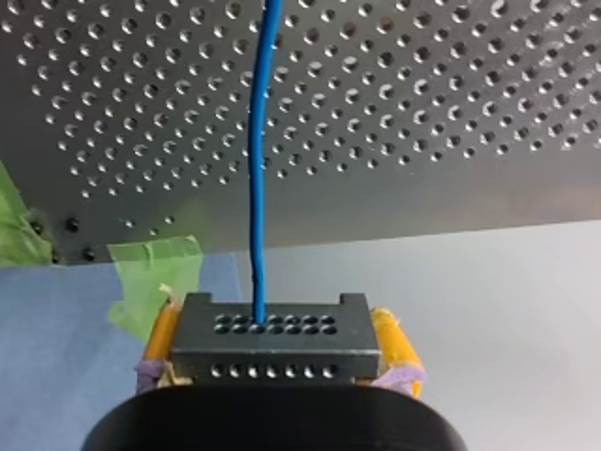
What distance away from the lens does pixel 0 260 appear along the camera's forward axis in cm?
43.0

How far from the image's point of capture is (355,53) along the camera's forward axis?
1.072ft

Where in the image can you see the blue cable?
(256, 173)

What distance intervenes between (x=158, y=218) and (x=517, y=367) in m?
0.449

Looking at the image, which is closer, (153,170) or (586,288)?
(153,170)

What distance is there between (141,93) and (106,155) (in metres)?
0.056

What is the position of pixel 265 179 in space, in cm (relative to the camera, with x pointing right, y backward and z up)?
(-2.4, -38.4, 3.1)

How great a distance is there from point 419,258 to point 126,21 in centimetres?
34.0

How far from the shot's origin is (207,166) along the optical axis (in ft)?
1.256

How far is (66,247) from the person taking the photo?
0.422 m

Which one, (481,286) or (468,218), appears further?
(481,286)

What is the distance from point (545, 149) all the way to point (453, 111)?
0.065m

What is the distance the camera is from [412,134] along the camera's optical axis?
1.179ft

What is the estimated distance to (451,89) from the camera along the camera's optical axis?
1.116 ft

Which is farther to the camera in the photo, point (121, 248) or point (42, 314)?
point (42, 314)

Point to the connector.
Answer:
(273,348)

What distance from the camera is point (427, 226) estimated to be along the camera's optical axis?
0.407m

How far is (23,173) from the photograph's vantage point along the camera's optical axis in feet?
1.236

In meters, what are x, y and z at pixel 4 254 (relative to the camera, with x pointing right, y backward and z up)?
(-0.227, -0.423, -0.022)
